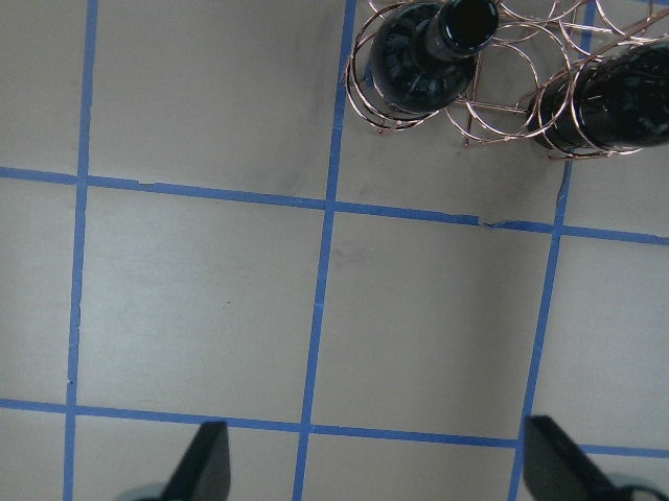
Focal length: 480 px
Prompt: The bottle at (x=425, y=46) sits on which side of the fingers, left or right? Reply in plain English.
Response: With respect to the fingers, the bottle at (x=425, y=46) is located on the right.

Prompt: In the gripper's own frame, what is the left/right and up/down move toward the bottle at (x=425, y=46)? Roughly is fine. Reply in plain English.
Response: To line the gripper up with the bottle at (x=425, y=46) in its own frame, it should move 1 in right and 6 in up.

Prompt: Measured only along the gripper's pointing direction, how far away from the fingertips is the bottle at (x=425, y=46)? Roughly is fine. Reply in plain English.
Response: The gripper's remaining advance to be level with the bottle at (x=425, y=46) is 5 in.

